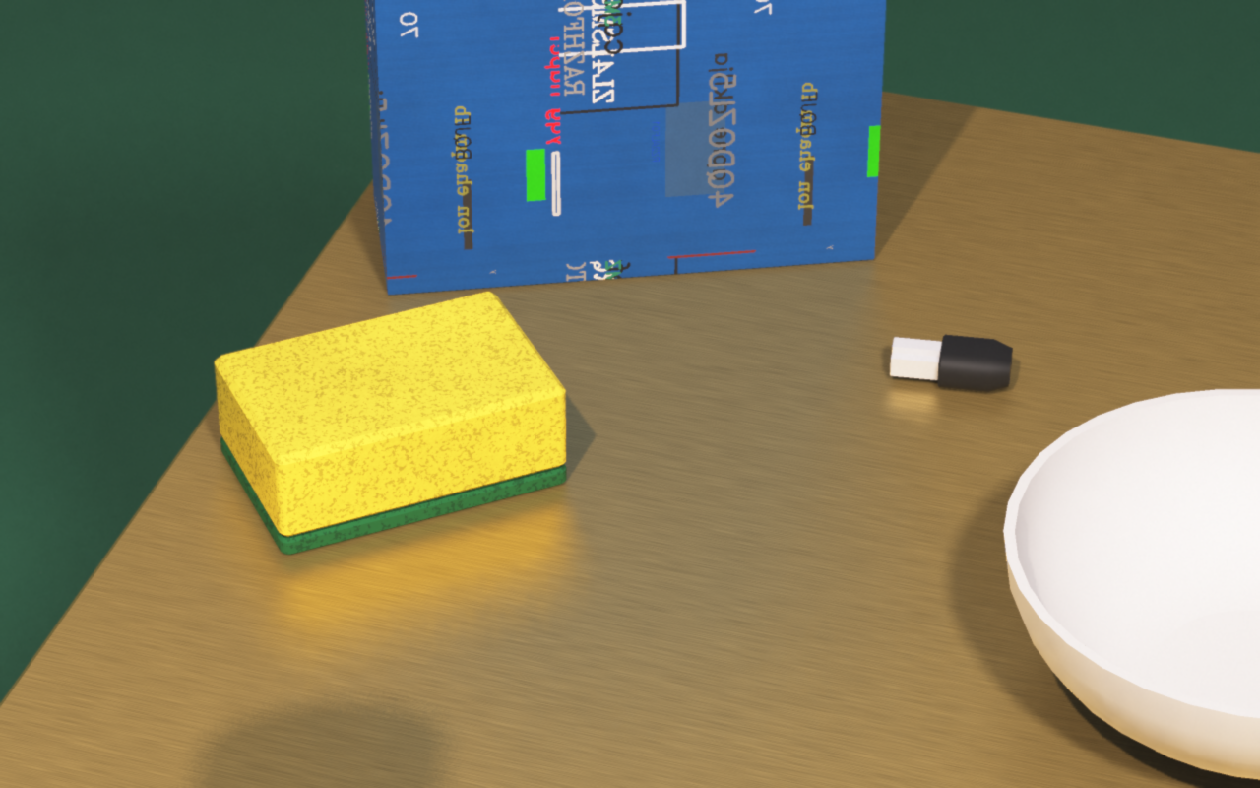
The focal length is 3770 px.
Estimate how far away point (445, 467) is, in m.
1.104
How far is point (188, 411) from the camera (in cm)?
226.3
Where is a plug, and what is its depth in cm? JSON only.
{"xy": [954, 361], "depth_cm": 116.0}
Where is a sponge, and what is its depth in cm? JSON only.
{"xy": [390, 422], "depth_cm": 109.3}
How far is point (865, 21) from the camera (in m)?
1.173
